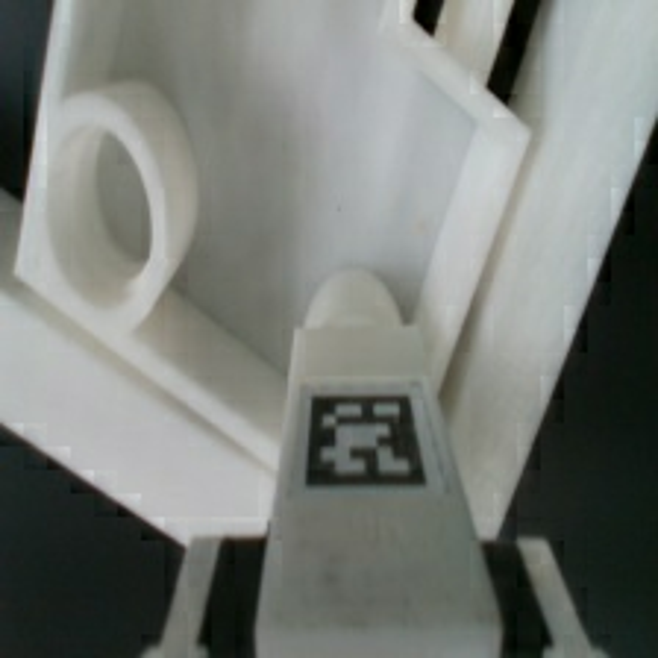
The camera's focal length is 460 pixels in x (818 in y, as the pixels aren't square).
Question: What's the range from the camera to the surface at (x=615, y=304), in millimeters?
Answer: 143 mm.

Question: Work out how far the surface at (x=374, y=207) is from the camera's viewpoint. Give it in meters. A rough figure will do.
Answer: 0.14 m.

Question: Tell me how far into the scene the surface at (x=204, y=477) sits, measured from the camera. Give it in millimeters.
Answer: 123 mm.

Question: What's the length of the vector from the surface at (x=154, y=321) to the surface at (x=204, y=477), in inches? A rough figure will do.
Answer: 1 in.

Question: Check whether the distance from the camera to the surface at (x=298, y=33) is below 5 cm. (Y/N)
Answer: N.

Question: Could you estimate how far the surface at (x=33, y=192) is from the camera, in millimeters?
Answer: 110 mm.

